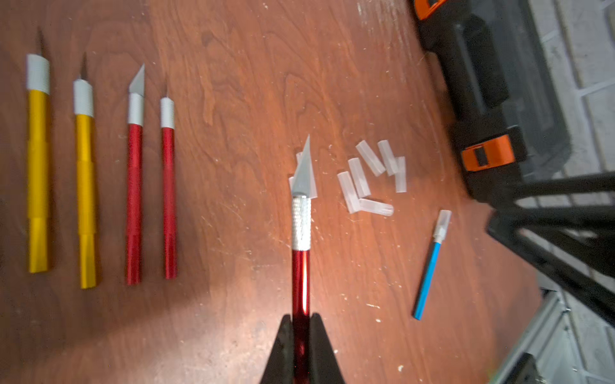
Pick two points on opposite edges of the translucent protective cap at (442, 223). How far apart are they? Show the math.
Real size: about 4.7 cm
Endpoints: (437, 242), (446, 210)
Size in pixels = sqrt((446 - 437)^2 + (242 - 210)^2) = 33 px
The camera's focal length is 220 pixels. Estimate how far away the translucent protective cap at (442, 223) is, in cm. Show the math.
Depth = focal length * real size / size in pixels = 220 * 4.7 / 33 = 31.3 cm
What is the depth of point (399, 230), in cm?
26.2
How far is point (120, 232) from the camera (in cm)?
13.6
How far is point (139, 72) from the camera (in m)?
0.152
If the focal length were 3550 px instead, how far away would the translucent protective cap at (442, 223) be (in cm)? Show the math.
Depth = focal length * real size / size in pixels = 3550 * 4.7 / 33 = 505.6 cm
